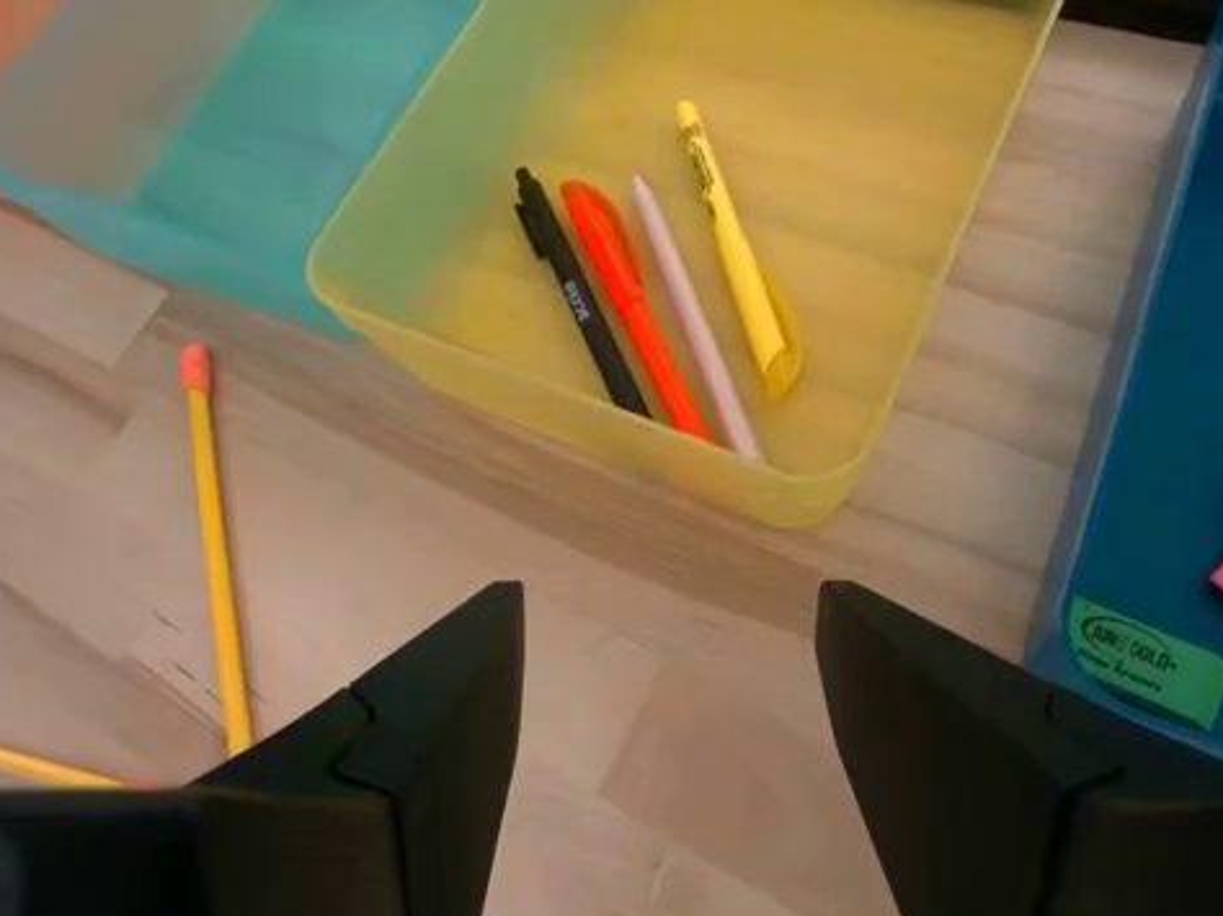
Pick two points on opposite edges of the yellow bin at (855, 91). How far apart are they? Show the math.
Actual span: about 19.7 cm
Edges: (438, 68), (944, 277)
Apparent span = sqrt((944 - 438)^2 + (277 - 68)^2) = 547 px
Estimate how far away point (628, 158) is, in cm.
34.9
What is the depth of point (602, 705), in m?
0.266
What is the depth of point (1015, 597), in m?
0.255
